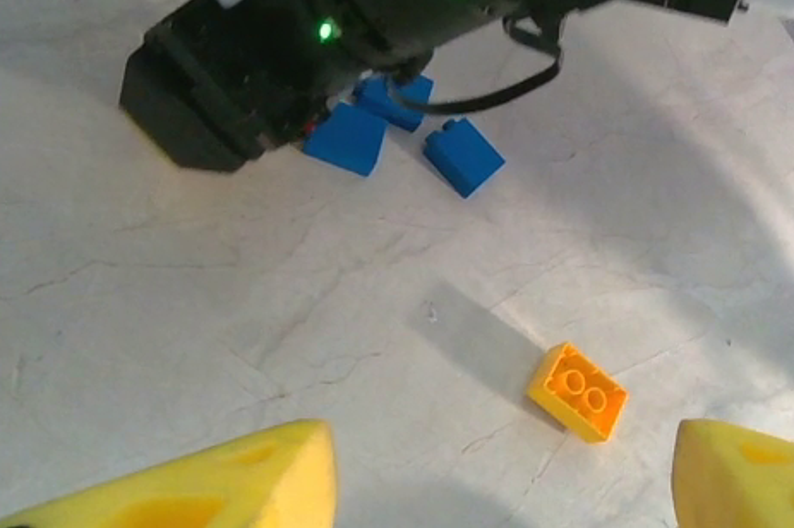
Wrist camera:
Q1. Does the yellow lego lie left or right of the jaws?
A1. right

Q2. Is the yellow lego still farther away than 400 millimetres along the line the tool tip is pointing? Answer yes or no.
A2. No

